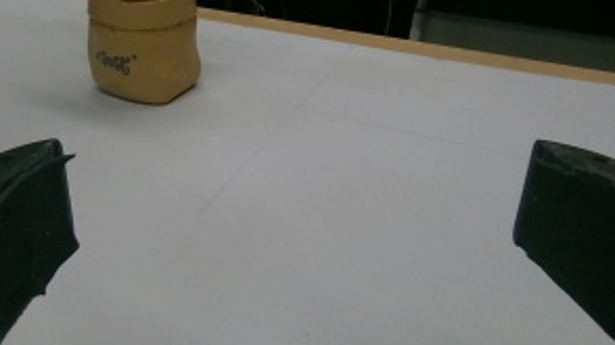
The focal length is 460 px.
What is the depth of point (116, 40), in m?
0.312
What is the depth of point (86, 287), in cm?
19.4
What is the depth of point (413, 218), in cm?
23.1
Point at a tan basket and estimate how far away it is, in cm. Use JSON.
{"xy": [143, 24], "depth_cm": 30.2}
